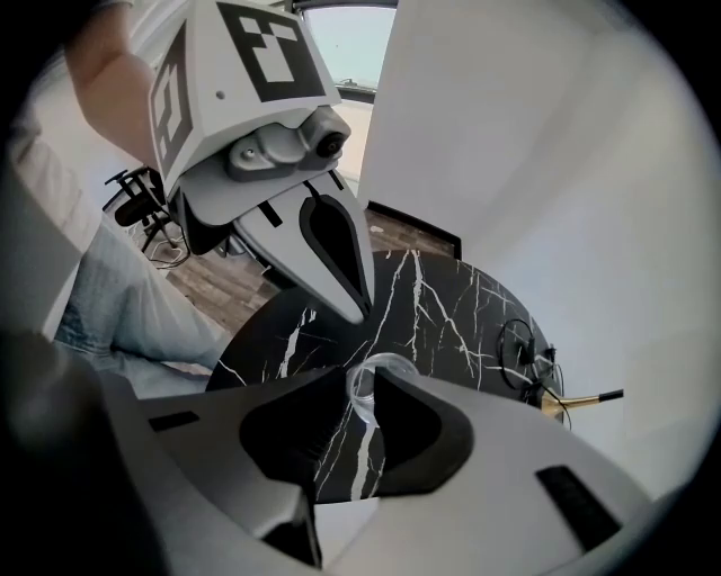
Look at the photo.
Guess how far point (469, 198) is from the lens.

About 45in

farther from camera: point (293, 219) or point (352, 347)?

Point (352, 347)

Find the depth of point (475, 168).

About 38in

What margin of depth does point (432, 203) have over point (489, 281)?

About 37in

